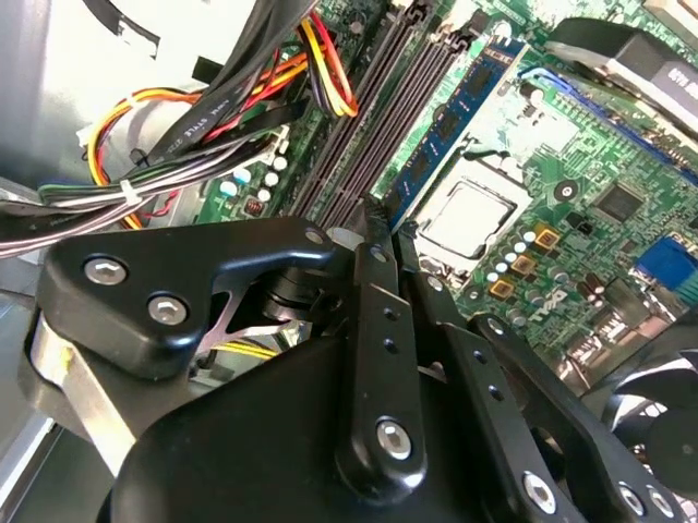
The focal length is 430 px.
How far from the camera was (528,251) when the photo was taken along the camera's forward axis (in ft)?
0.761

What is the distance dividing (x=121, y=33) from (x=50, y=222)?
6.3cm

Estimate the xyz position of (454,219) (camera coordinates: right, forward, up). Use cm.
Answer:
(5.3, 21.4, 2.0)

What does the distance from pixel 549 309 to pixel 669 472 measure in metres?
0.099

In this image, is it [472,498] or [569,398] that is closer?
[472,498]

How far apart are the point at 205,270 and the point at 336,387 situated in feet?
0.109

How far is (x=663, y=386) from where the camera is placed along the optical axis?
0.197 meters

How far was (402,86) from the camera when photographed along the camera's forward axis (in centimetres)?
18.0

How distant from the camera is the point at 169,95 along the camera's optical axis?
0.162 metres

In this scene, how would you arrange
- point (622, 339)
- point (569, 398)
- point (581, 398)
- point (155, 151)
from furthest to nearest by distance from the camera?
point (622, 339) > point (581, 398) > point (155, 151) > point (569, 398)

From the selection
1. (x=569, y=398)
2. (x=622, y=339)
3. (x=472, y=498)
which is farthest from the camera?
(x=622, y=339)

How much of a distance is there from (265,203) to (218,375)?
0.479 ft

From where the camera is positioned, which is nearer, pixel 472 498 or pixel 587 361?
pixel 472 498

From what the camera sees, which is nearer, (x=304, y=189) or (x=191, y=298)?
(x=191, y=298)

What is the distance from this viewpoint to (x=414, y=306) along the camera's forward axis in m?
0.116

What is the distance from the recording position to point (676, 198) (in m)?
0.217

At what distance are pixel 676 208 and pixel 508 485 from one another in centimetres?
22.2

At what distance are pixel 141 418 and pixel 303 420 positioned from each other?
2.4 centimetres

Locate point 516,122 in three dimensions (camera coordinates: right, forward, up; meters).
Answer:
(0.076, 0.194, 0.062)

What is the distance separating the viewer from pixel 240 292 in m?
0.096

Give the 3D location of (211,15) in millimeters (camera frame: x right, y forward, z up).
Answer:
(-41, 130, 74)

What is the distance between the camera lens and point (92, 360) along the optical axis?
0.222 ft

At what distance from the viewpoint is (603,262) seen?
23.9 cm
